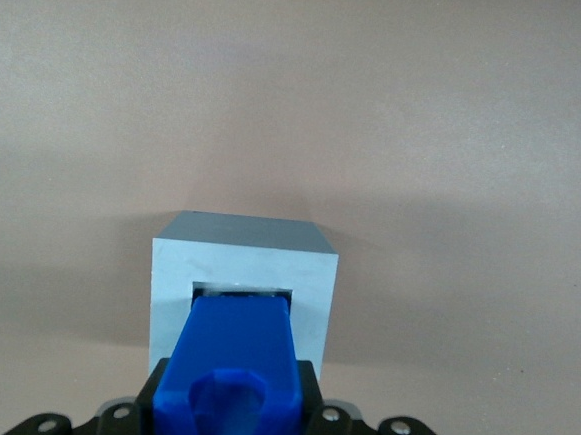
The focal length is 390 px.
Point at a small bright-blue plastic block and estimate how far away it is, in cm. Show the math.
Pixel: (228, 398)
Endpoints: (158, 386), (300, 386)
Span in pixels = 300 − 158 = 142 px
Real span ≈ 4.5 cm
Distance from the camera = focal length × real span / span in pixels = 390 × 4.5 / 142 = 12.4 cm
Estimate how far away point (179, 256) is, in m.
0.18
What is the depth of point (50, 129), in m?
0.24
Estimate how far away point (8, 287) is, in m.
0.27
